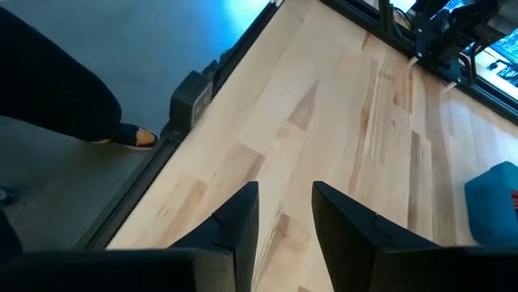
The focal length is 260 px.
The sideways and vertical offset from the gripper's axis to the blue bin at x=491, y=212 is 0.319m right and 0.166m down.
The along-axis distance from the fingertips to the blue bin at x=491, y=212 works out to 0.225m.
